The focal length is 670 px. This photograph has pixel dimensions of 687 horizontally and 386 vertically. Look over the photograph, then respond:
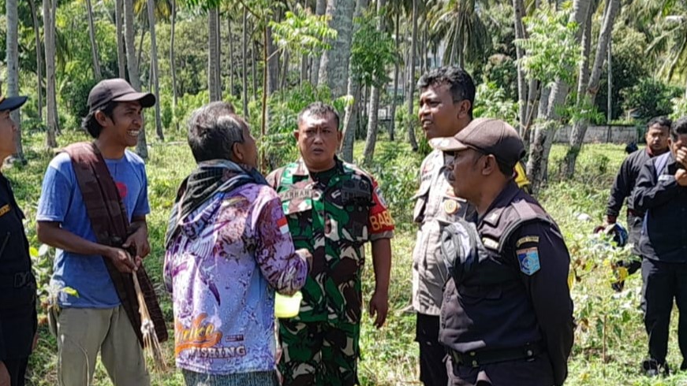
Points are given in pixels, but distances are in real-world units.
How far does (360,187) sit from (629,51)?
115 feet

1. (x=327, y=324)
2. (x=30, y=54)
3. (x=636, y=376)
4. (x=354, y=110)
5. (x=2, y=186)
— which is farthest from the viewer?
(x=30, y=54)

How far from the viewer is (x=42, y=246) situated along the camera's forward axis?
12.8ft

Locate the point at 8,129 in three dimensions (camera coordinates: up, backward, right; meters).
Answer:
(0.27, -2.84, -1.43)

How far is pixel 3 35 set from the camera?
102ft

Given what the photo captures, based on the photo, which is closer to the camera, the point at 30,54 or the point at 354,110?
the point at 354,110

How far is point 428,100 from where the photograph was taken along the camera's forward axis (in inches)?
138

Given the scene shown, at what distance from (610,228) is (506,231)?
322 cm

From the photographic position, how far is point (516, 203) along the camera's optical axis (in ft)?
7.65

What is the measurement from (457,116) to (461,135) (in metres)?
1.08

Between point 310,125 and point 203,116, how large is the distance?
33.9 inches

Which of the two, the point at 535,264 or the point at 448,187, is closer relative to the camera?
the point at 535,264

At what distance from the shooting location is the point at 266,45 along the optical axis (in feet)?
21.5

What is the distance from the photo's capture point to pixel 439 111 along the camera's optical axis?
3.45m

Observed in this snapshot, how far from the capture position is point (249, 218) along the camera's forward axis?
7.79 ft

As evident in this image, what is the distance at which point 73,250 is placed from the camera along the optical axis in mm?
3071

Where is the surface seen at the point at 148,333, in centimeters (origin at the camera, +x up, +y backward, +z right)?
(-63, -299, -88)

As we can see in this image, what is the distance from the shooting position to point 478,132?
2.37 metres

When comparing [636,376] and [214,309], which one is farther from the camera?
[636,376]

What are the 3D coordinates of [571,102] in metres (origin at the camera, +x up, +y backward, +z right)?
(1.39, -10.25, 3.51)

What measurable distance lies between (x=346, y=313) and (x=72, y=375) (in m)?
1.34

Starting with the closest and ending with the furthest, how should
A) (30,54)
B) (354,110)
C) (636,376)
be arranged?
(636,376)
(354,110)
(30,54)

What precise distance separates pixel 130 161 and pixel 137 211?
267 millimetres
